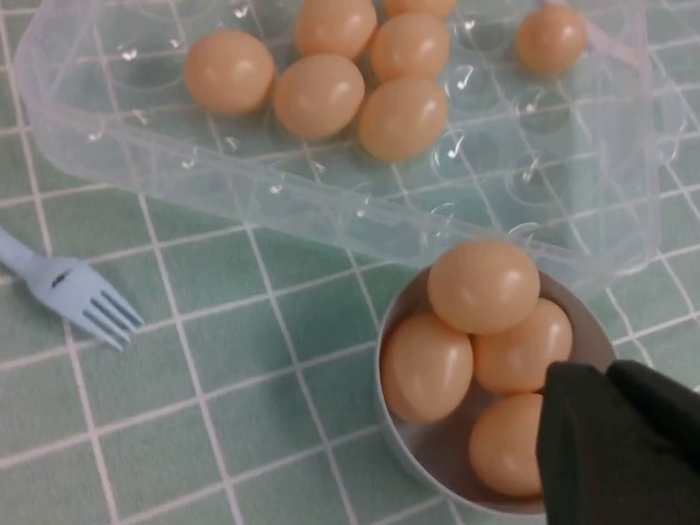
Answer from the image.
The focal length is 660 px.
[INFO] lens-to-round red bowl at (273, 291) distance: no round red bowl in view
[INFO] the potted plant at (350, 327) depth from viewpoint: no potted plant in view
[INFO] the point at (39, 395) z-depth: 29.4 centimeters
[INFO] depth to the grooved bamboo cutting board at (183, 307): no grooved bamboo cutting board in this image
